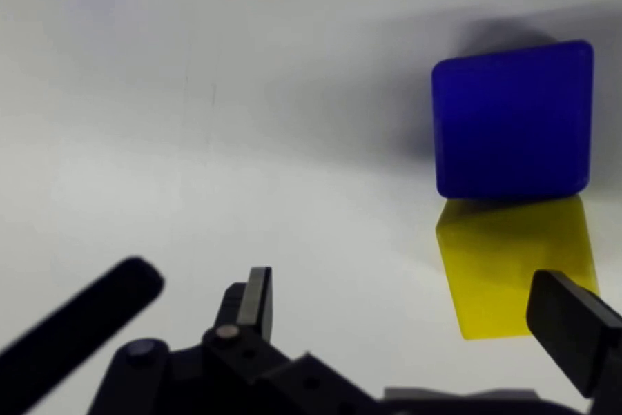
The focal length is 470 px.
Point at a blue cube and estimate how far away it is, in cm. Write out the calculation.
Location: (511, 95)
Opposite edges: (512, 51), (517, 199)
Span in the image = sqrt((517 - 512)^2 + (199 - 51)^2) = 148 px
Real span ≈ 4.9 cm
Distance from the camera = focal length * real span / span in the image = 470 * 4.9 / 148 = 15.6 cm
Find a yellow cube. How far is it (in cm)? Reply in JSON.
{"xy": [504, 240], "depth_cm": 16.9}
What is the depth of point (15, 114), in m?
0.315
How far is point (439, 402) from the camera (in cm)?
8.6
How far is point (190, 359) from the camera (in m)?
0.116
